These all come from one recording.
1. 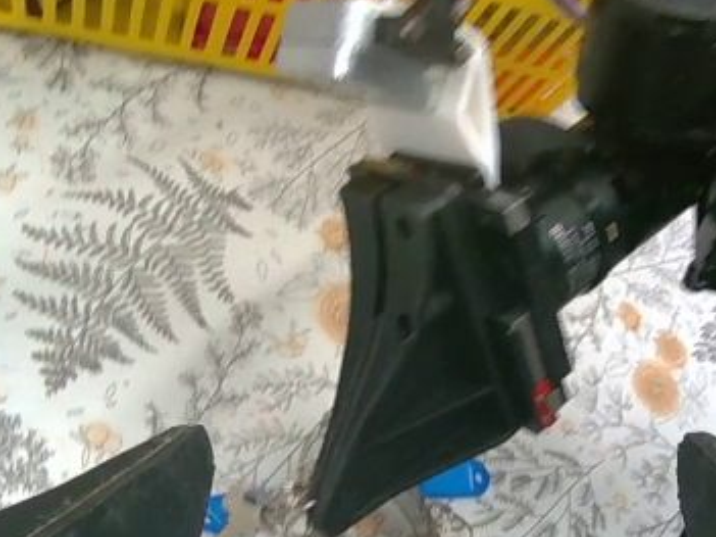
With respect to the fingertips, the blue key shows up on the right side of the frame.
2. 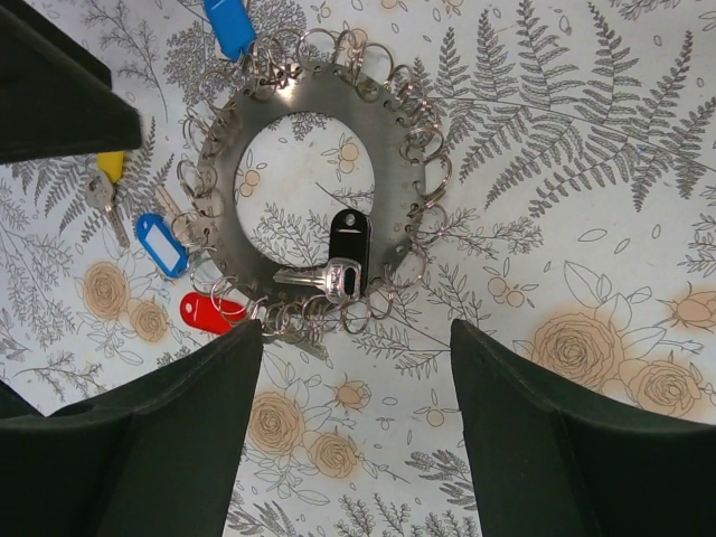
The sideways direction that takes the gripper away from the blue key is right.
